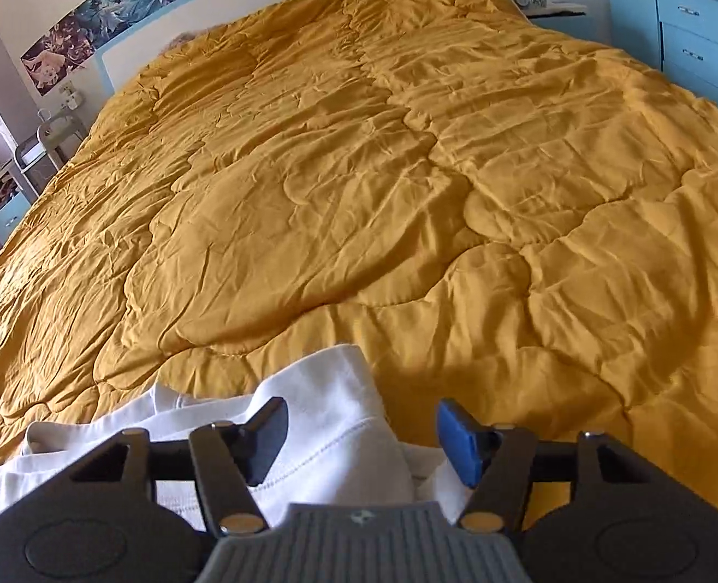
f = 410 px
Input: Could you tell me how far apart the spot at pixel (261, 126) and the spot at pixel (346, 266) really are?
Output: Approximately 20.5 inches.
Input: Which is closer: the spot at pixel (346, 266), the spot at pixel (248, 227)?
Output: The spot at pixel (346, 266).
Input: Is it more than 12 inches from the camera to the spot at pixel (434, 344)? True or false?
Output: False.
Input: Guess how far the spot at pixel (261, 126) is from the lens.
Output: Approximately 27.3 inches.
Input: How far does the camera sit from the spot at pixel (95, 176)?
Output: Approximately 39.5 inches.
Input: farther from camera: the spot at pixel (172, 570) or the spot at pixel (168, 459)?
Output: The spot at pixel (168, 459).
